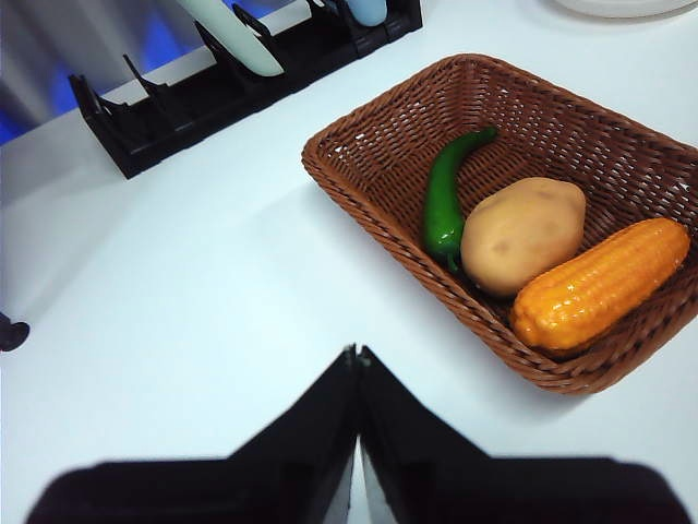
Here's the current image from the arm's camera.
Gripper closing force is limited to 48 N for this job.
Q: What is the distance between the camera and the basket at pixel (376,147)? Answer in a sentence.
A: Looking through the camera, the basket at pixel (376,147) is about 439 millimeters away.
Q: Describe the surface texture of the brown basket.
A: The brown basket has a woven, wicker-like texture.
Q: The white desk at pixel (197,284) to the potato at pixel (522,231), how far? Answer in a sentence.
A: The distance from the white desk at pixel (197,284) to the potato at pixel (522,231) is 276 millimeters.
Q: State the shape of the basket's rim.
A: The basket's rim is a rectangle with rounded corners.
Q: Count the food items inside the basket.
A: There are three food items in the basket.
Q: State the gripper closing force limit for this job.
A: 48 N
